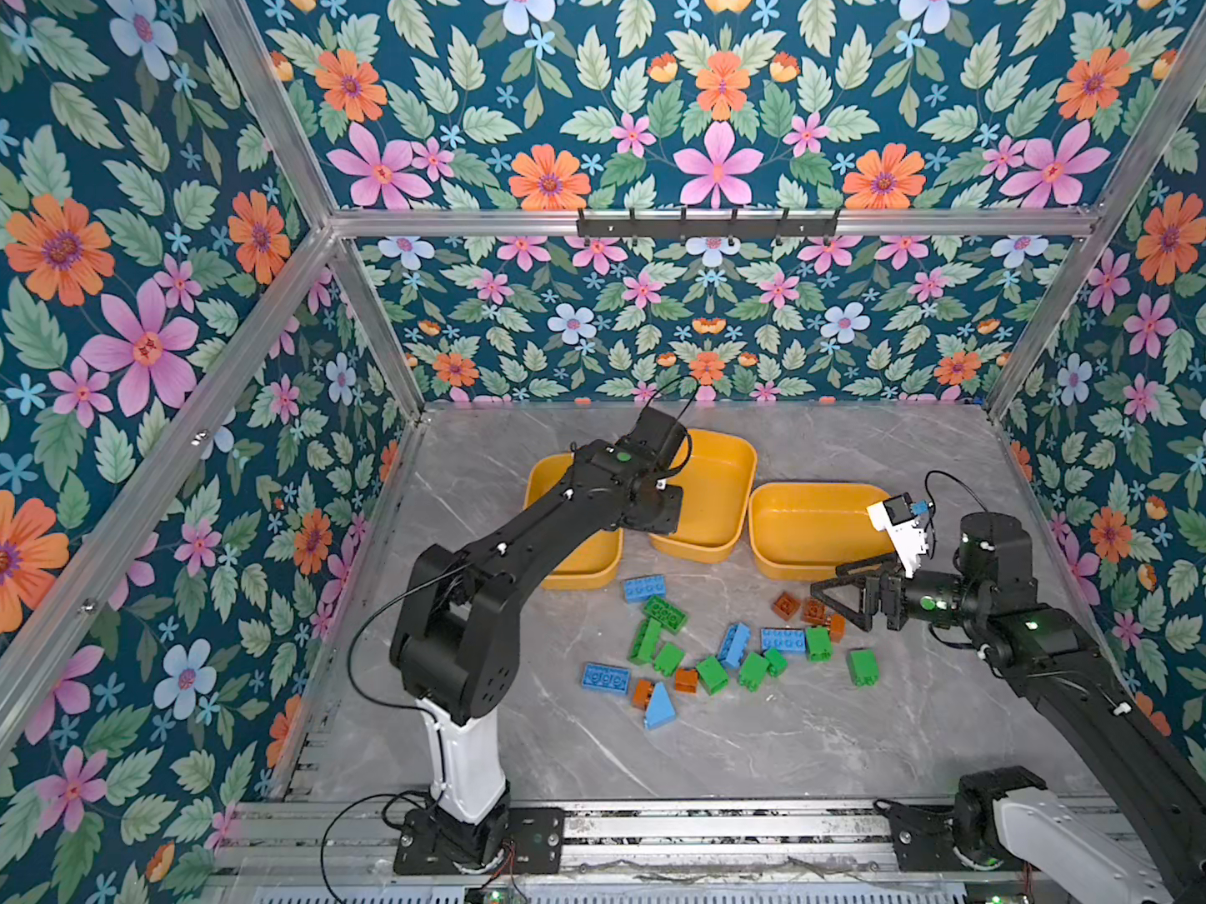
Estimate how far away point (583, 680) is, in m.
0.862
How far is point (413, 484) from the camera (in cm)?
110.6
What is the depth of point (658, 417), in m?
0.729
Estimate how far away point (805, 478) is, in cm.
111.0
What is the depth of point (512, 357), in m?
1.168
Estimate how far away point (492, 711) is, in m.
0.530
